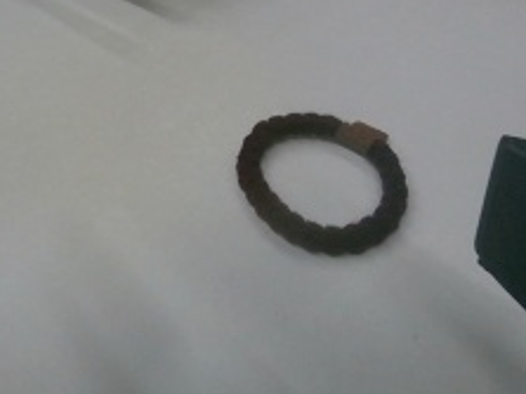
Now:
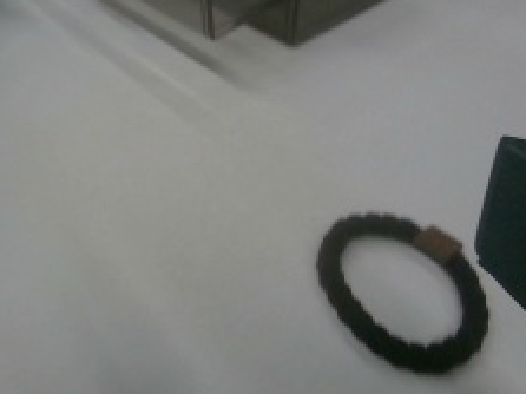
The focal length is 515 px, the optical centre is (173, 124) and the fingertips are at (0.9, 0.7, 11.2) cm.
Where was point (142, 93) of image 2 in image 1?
[74, 35]
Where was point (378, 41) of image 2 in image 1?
out of view
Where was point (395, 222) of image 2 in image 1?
[317, 121]
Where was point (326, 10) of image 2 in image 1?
out of view
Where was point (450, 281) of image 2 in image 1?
[371, 168]
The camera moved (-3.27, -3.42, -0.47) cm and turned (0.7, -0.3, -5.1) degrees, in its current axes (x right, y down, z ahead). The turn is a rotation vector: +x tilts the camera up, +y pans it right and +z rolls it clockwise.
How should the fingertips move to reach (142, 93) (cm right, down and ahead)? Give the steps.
In image 1: (74, 35)
Lens distortion: small
Corrected for the turn = (74, 35) rotated by (-0.7, 0.3, 5.1) degrees = (85, 33)
Shift in y = 33 - 93 = -60 px
Pixels from centre = 33 - 124 = -91 px
Depth = (focal length * move down - pixels from centre * move ahead) / shift = (515 * (-3.42) - (-91) * (-0.47)) / (-60) = (-1761.3 - 42.77) / (-60) = -1804.07 / (-60) = 30.1 cm
Right of the camera = (x - centre x) * depth / focal length = (142 - 173) * 30.1 / 515 = -1.8 cm
Down from the camera = (y - centre y) * depth / focal length = (93 - 124) * 30.1 / 515 = -1.8 cm
From the fingertips = (right, down, depth) - fingertips = (-1.8, -1.8, 30.1) - (0.9, 0.7, 11.2) = (-2.7, -2.5, 18.9) cm
If I closed now, would that point be between the fingertips? no
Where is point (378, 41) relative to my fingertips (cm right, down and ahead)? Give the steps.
In image 1: out of view, so can't triangulate
Depth ~ 33.1 cm
Right of the camera = (x - centre x) * depth / focal length = (378 - 173) * 33.1 / 515 = 13.2 cm
Down from the camera = (y - centre y) * depth / focal length = (41 - 124) * 33.1 / 515 = -5.3 cm
From the fingertips = (right, down, depth) - fingertips = (13.2, -5.3, 33.1) - (0.9, 0.7, 11.2) = (12.3, -6.0, 21.9) cm
If I closed now, would that point be between the fingertips? no
